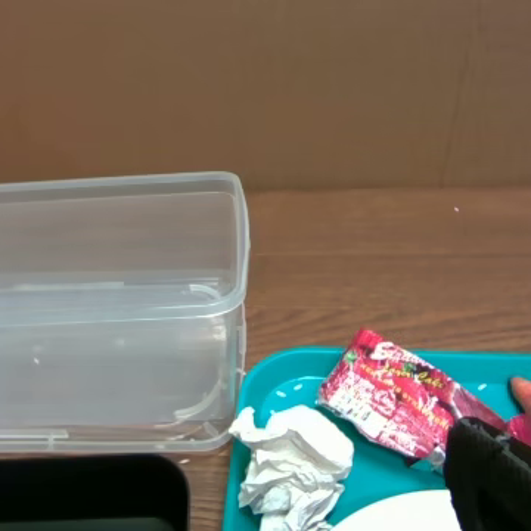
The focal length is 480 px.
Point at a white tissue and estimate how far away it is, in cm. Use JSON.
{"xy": [301, 449], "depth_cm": 24.5}
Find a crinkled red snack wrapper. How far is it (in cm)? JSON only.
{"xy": [387, 390], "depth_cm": 29.2}
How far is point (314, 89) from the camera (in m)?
0.55
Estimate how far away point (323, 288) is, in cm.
42.7
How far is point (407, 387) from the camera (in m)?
0.29
